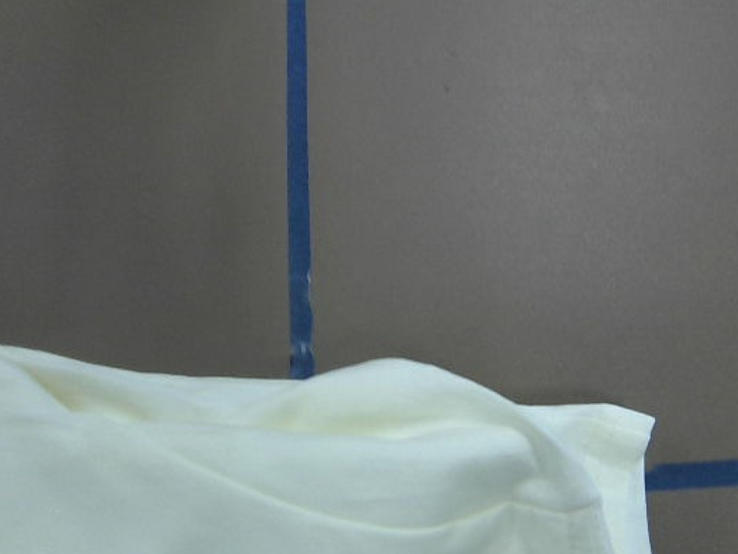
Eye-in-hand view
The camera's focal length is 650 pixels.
Q1. Report the depth value at pixel x=366, y=498. (in cm) Number only.
A1. 23.1

Q2. the depth at pixel x=547, y=484 (cm)? Number only.
A2. 21.5

Q3. Pixel x=4, y=205 is how far from the camera (cm)? Number only.
A3. 30.8

Q4. dist pixel x=503, y=508 to pixel x=366, y=498 (cm)? Number only.
A4. 4.8

Q5. Pixel x=503, y=508 and pixel x=276, y=319: which of them is farther from the lens?
A5. pixel x=276, y=319

Q6. What's the length of the vector from pixel x=4, y=205 to pixel x=547, y=484 (cm)? Number only.
A6. 26.5

Q7. Checking: how far is pixel x=585, y=37 from my camera right now (cm)? Number only.
A7. 31.8

Q8. At what distance from the camera does pixel x=255, y=347 appear (cm)? Number only.
A8. 27.7

